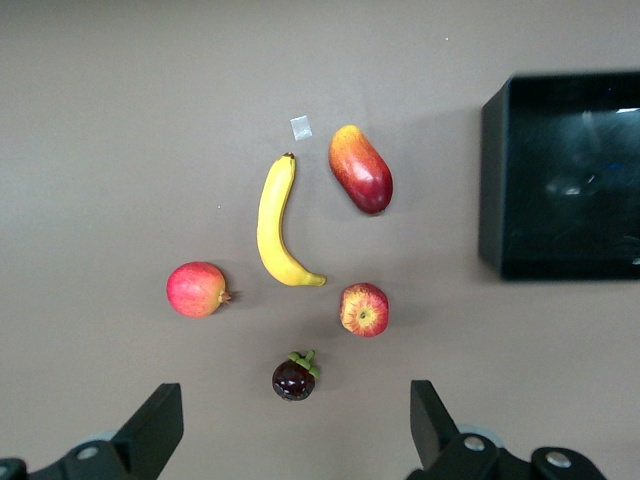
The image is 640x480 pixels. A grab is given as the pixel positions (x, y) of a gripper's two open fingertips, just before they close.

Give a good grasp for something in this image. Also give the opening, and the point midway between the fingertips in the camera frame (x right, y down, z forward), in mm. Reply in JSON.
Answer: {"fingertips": [[268, 368], [324, 379]], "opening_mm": 84, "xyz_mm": [-40, 191, 569]}

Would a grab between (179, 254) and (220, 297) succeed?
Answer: No

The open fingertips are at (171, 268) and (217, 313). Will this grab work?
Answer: Yes

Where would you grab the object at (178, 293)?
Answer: [[177, 262], [217, 314]]

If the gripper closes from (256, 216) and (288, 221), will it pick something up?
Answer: Yes

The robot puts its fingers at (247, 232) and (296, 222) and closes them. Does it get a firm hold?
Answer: Yes

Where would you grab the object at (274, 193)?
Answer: [[253, 233], [291, 223]]

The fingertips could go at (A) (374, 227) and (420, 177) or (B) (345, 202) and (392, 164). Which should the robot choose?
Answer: B

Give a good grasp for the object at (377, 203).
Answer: [[334, 189], [385, 151]]

